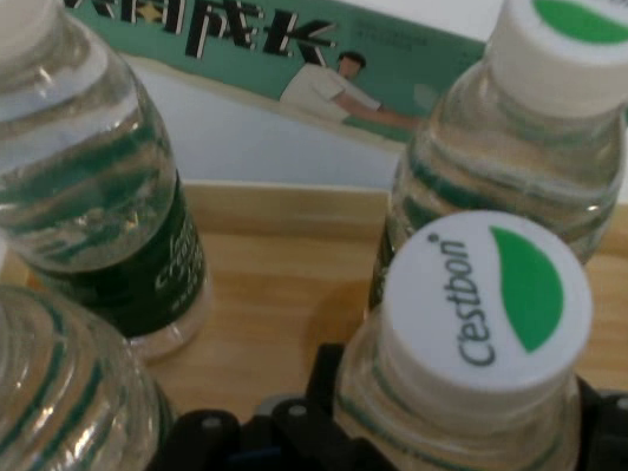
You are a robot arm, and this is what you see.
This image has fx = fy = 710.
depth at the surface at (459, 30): 29.1 centimeters
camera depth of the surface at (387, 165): 35.6 centimeters
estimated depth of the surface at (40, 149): 18.3 centimeters
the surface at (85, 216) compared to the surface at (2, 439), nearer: the surface at (2, 439)
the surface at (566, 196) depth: 17.6 centimeters
